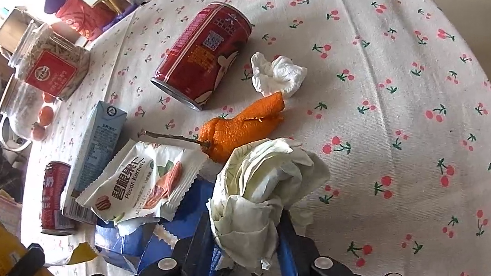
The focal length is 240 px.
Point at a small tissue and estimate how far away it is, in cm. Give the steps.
Location: (277, 73)
Opposite edges: (252, 72), (303, 80)
Size in the image = √((303 - 252)² + (80 - 72)²) = 52 px
True size ≈ 3.7 cm
Distance from the camera = focal length × true size / size in the image = 240 × 3.7 / 52 = 17.1 cm
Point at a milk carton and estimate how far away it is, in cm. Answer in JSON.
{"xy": [94, 151], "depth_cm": 19.9}
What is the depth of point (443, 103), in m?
0.126
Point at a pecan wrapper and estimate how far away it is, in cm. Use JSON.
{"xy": [146, 183], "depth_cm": 17.5}
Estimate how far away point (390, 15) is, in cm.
15.8
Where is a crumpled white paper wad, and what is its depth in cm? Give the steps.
Location: (263, 179)
Opposite edges: (221, 251), (296, 141)
Size in the image = √((296 - 221)² + (251 - 141)²) = 133 px
True size ≈ 6.0 cm
Distance from the camera = focal length × true size / size in the image = 240 × 6.0 / 133 = 10.8 cm
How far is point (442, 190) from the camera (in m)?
0.114
